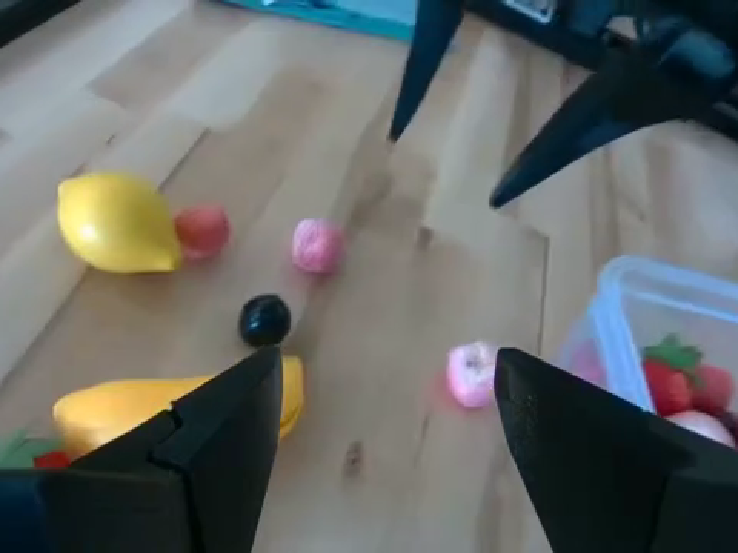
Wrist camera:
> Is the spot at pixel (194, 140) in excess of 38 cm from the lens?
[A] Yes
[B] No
[B] No
